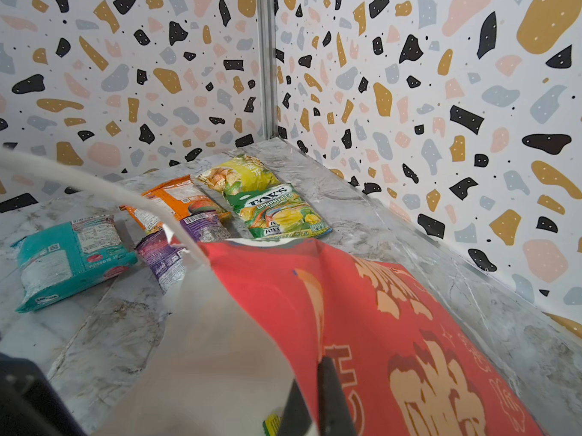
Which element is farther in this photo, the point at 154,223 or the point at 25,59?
the point at 25,59

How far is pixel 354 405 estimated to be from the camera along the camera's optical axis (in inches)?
3.70

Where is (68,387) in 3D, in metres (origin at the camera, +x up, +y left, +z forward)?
(-0.168, 0.236, 0.335)

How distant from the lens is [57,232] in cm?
46.6

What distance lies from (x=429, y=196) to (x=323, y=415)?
0.510 m

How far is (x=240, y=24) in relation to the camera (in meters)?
0.684

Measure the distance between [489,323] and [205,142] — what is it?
0.714m

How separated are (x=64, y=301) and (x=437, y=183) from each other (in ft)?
1.935

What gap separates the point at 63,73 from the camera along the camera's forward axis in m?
0.568

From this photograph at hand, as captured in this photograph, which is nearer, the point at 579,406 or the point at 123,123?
the point at 579,406

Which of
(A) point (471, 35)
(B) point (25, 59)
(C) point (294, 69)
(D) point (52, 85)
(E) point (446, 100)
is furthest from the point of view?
(C) point (294, 69)

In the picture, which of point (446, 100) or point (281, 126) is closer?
point (446, 100)

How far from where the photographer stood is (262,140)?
86.9 cm

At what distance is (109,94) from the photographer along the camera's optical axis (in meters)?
0.621

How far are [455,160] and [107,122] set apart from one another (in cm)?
69.3

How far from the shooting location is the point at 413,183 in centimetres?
53.0

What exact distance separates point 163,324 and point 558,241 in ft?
1.774

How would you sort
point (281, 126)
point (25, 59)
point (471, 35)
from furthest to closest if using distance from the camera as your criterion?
1. point (281, 126)
2. point (25, 59)
3. point (471, 35)

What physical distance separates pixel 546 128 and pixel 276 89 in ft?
2.031

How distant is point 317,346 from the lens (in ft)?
0.306

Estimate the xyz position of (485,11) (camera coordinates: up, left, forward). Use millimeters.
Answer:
(254, -256, 349)

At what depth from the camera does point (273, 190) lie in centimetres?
55.2

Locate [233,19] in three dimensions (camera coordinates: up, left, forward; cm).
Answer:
(43.1, 13.0, 67.2)
